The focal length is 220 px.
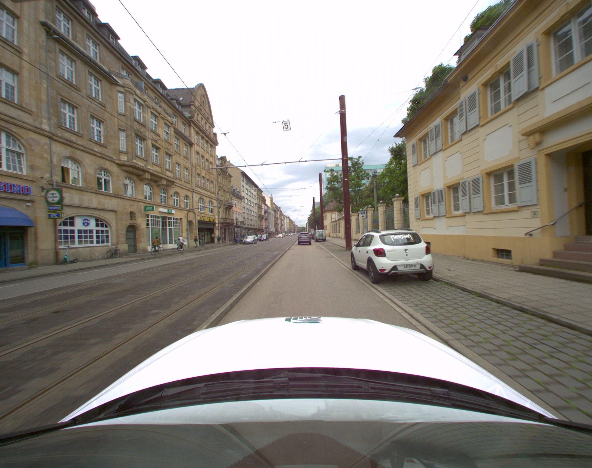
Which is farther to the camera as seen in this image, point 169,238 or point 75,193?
point 169,238

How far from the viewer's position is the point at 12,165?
506 inches

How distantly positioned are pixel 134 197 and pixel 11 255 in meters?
10.5

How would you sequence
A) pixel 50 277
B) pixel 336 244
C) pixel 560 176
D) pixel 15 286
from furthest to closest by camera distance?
pixel 336 244
pixel 50 277
pixel 15 286
pixel 560 176

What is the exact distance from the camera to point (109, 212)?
18994mm

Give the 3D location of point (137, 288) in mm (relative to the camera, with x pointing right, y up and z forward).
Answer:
(-4571, -1553, 6232)

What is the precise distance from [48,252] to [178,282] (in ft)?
46.5

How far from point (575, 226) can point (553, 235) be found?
0.57 metres

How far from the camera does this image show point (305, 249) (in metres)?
20.8

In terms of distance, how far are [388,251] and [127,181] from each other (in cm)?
2492

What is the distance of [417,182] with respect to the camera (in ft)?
43.0

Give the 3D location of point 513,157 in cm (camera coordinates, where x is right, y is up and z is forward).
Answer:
(667, 231, 693)

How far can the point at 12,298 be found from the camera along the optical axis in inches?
224

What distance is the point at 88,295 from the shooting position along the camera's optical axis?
228 inches

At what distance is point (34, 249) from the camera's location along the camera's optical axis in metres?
13.6

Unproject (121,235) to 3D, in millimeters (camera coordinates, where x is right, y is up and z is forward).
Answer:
(-16071, -200, 19938)

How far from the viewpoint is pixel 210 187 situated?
3948cm

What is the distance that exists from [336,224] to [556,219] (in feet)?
150

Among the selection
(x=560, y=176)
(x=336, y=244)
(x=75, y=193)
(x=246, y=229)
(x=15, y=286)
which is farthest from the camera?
(x=246, y=229)

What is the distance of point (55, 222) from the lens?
1467 cm

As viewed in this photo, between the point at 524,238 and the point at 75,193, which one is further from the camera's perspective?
the point at 75,193

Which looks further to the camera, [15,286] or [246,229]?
[246,229]

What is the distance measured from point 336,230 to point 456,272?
45.5m
